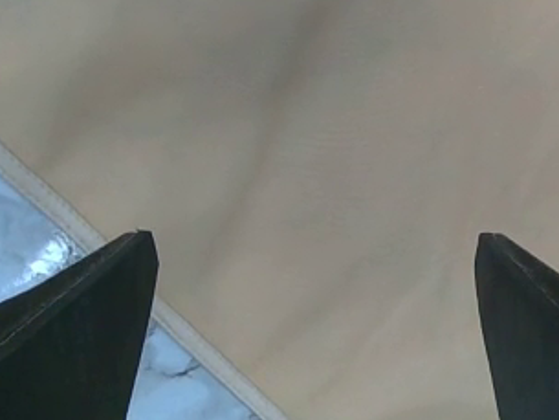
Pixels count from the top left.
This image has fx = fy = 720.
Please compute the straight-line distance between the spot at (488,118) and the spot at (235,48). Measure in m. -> 0.111 m
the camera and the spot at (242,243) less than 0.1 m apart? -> no
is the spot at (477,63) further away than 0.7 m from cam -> no
